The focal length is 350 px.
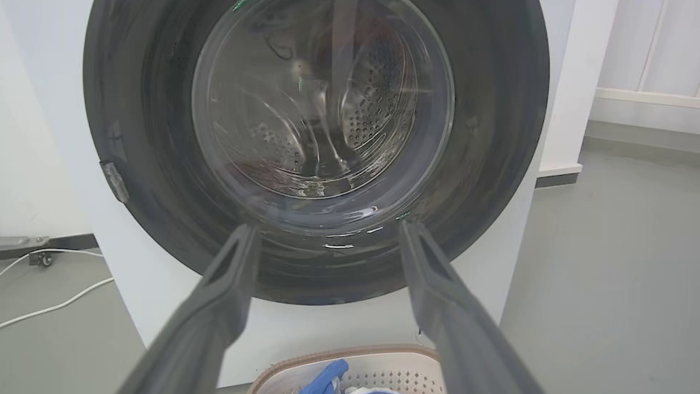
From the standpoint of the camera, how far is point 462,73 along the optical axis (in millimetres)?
393

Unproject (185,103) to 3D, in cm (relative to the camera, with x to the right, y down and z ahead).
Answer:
(-18.0, -10.2, 38.6)

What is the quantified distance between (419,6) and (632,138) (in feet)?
5.46

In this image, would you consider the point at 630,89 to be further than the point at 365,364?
Yes

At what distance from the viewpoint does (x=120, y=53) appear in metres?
0.33

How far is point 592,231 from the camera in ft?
3.36

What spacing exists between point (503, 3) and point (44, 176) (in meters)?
1.17

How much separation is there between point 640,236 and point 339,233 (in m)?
0.98

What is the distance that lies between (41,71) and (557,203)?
4.270 ft

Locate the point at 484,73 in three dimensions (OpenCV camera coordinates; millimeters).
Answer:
(145, -133, 388)

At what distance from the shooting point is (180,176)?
0.40m

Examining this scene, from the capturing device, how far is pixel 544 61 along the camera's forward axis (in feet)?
1.23

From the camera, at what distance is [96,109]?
348mm

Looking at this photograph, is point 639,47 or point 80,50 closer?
point 80,50

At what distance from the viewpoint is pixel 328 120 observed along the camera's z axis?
462mm

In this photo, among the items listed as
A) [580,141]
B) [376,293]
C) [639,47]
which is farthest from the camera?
[639,47]

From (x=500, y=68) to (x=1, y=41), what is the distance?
1071 millimetres

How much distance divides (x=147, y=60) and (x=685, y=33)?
6.426 ft

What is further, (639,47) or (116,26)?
(639,47)

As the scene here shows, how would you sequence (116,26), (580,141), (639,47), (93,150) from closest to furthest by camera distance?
1. (116,26)
2. (93,150)
3. (580,141)
4. (639,47)

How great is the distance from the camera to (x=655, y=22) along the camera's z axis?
143.6cm

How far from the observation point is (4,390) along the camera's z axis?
0.64 metres

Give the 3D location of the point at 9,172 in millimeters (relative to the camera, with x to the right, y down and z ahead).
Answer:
(-926, -67, 923)
